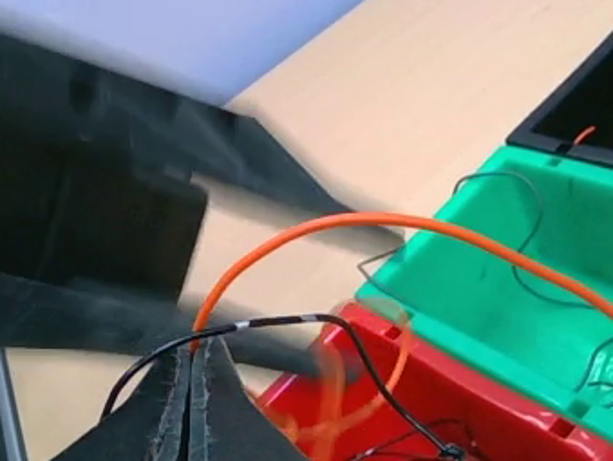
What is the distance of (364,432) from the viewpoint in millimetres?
362

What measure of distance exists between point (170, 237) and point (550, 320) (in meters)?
0.27

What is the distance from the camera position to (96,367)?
21.16 inches

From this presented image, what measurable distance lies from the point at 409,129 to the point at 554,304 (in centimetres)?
22.4

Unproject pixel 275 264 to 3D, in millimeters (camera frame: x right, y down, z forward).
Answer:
(-24, 26, 535)

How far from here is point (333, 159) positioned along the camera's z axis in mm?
600

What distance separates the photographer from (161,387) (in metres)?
0.11

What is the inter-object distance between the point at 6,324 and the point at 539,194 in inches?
11.46

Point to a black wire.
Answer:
(277, 320)

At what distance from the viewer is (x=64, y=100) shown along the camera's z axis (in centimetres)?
16.7

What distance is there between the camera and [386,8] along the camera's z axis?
2.476ft

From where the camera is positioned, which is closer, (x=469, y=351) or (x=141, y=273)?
(x=141, y=273)

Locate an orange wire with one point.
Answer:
(545,273)

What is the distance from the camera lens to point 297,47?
2.729 ft

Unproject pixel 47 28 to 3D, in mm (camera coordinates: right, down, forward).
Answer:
(-257, -202, 693)

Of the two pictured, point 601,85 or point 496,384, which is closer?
point 496,384

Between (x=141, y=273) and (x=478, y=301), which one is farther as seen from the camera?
(x=478, y=301)

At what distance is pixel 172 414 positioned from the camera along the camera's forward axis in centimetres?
9.7

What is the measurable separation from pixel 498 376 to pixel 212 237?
1.121 ft
